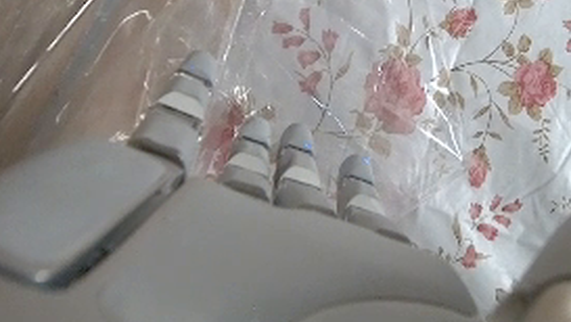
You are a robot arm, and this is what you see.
What depth would a depth sensor at the camera report for the spot at pixel 444,228? [inches] A rough figure will do.
22
Find the distance between the spot at pixel 88,86 and the camera. [inches] A rough figure will do.
11
Could you estimate how far the spot at pixel 559,199 is from the camera? [inches] A rough figure will do.
21
